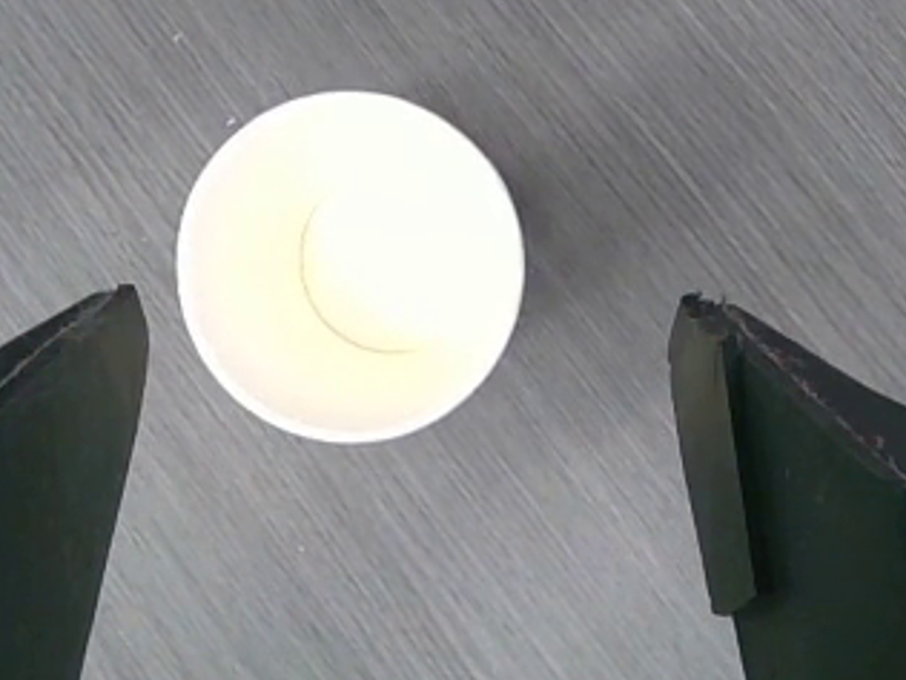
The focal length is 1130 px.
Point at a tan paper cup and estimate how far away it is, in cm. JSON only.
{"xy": [348, 233], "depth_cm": 37.5}
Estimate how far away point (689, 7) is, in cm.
36.8
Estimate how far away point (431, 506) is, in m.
0.37
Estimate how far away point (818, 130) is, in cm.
36.3
